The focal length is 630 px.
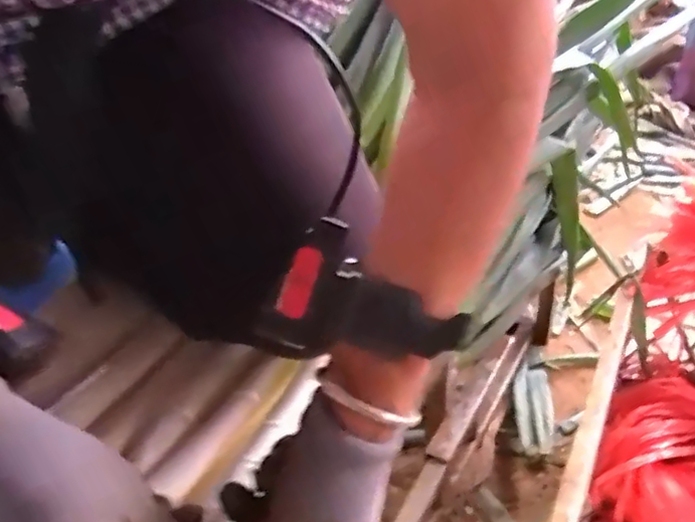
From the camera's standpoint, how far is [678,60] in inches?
60.87

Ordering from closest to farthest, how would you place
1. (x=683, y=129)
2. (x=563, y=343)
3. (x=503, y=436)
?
(x=503, y=436) < (x=563, y=343) < (x=683, y=129)

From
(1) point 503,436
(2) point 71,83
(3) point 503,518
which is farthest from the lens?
(1) point 503,436

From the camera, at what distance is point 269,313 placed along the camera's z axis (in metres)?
0.348

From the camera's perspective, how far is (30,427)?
32.2 cm

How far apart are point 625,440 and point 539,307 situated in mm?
372

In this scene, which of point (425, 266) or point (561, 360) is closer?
point (425, 266)

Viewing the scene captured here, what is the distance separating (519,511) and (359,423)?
52.5cm

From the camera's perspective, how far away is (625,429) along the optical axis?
0.567 metres

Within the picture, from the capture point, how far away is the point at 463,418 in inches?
24.70

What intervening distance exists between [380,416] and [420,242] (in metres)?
0.092

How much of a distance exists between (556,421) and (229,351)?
1.774 feet

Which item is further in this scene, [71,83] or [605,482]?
[605,482]

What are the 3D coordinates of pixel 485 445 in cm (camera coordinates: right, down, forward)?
(18.6, 25.0, 81.0)

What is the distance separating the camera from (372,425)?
31.3 cm

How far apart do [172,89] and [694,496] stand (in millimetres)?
545

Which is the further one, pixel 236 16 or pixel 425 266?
pixel 236 16

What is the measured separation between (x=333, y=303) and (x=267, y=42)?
0.195m

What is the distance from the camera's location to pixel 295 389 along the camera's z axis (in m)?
0.432

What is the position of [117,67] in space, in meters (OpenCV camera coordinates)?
(-0.127, -0.109, 0.429)

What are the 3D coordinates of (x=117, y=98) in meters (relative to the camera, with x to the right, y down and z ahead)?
(-0.128, -0.092, 0.430)

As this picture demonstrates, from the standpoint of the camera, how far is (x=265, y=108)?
1.436 feet

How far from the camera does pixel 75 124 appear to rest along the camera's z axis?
1.408 ft
